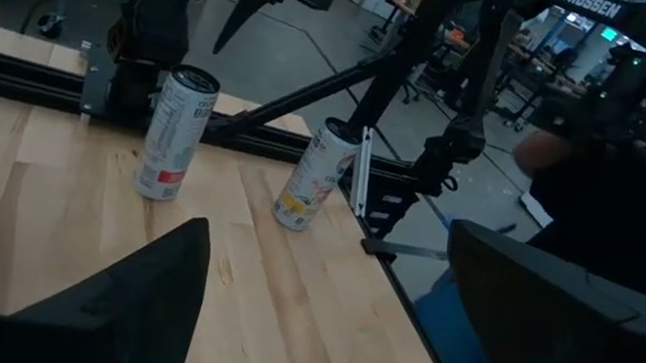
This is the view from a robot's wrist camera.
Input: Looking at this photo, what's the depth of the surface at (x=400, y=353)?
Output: 51.2 cm
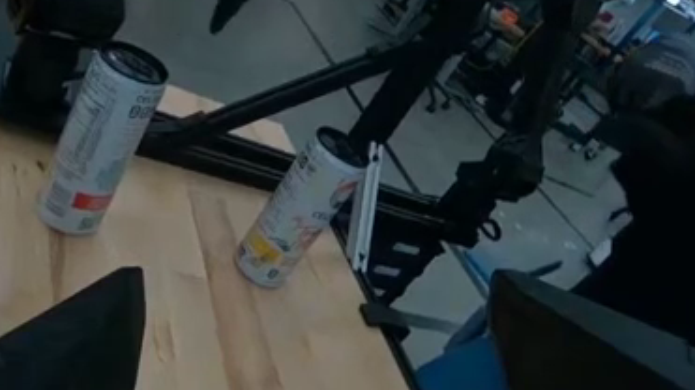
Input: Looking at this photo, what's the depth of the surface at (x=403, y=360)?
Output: 62.3 cm
